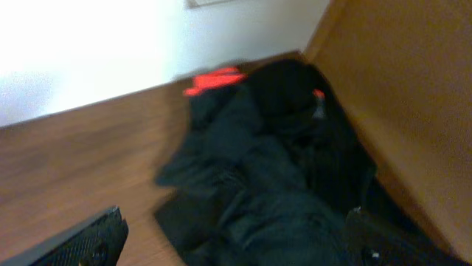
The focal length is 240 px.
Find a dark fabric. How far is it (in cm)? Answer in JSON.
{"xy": [268, 169], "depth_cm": 28.7}
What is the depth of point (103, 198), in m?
0.296
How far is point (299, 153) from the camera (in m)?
0.303
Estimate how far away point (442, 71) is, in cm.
30.3
